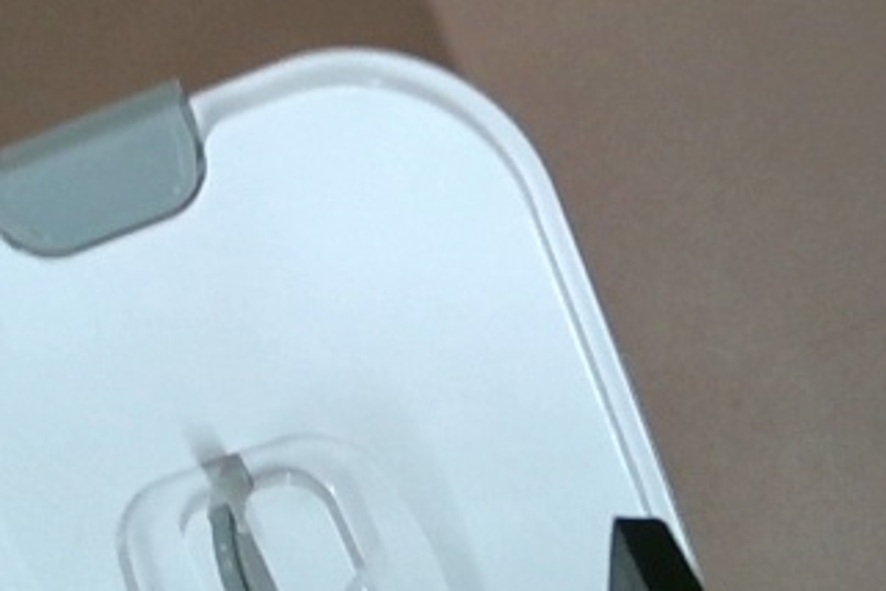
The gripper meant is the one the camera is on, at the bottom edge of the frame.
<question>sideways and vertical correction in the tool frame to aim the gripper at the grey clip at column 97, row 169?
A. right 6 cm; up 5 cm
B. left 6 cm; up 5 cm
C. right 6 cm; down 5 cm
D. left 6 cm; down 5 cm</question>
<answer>B. left 6 cm; up 5 cm</answer>
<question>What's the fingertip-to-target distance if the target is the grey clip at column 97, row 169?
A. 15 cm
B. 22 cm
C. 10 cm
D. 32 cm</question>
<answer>A. 15 cm</answer>
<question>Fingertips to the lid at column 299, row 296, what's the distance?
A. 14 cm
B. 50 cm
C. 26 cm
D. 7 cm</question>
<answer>A. 14 cm</answer>
